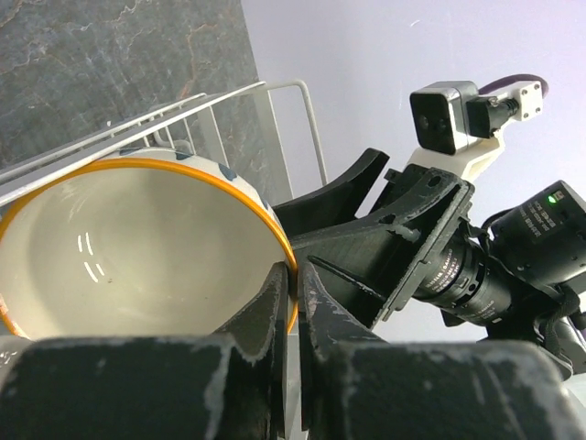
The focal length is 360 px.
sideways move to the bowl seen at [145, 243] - 6.8 cm left
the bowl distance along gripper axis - 1.6 cm
